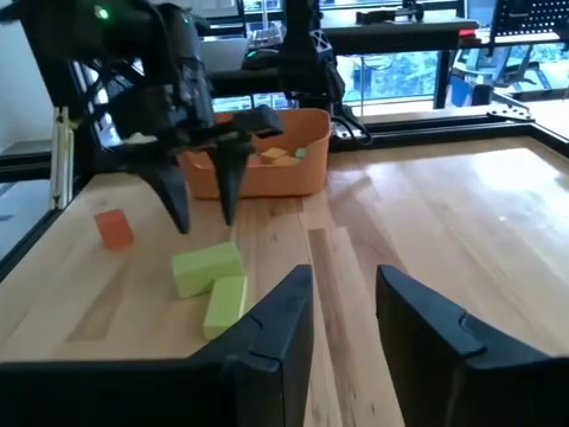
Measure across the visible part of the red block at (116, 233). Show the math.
True span ≈ 4.3 cm
Edges: (109, 211), (121, 248)
Span in the image = √((121 - 109)² + (248 - 211)²) = 39 px
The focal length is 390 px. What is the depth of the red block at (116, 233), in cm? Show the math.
Depth = focal length · true span / span in the image = 390 · 4.3 / 39 = 43.0 cm
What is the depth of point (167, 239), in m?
0.437
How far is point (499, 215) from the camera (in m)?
0.448
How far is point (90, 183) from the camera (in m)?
0.577
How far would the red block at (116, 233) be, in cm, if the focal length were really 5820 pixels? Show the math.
Depth = focal length · true span / span in the image = 5820 · 4.3 / 39 = 641.7 cm
